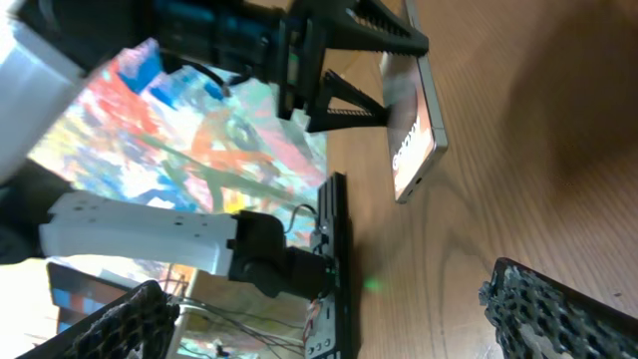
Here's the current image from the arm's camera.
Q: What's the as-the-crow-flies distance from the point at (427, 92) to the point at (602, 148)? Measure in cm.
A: The estimated distance from the point at (602, 148) to the point at (427, 92) is 14.7 centimetres.
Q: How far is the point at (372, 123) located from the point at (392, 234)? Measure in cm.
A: The 3D distance between the point at (372, 123) and the point at (392, 234) comes to 17.1 centimetres.
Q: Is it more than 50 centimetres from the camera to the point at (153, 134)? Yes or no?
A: Yes.
